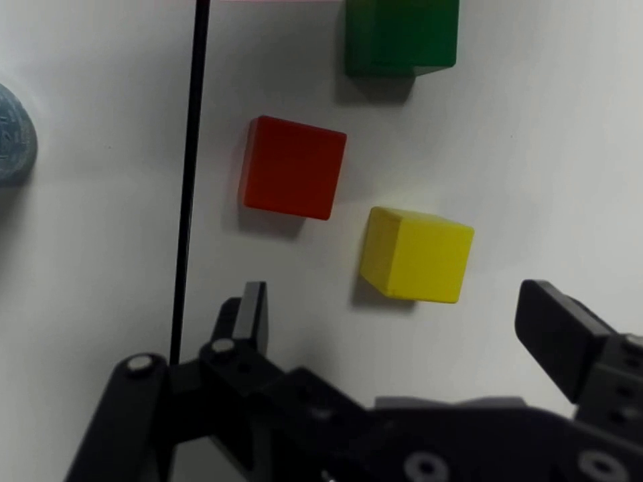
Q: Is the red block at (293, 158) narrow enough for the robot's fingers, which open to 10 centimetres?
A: yes
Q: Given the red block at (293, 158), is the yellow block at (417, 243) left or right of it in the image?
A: right
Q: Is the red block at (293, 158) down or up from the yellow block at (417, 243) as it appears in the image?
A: up
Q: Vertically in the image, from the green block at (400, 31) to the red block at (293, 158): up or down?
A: down
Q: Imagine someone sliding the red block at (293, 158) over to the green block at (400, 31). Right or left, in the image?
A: right
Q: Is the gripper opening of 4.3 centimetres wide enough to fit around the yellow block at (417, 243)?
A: no
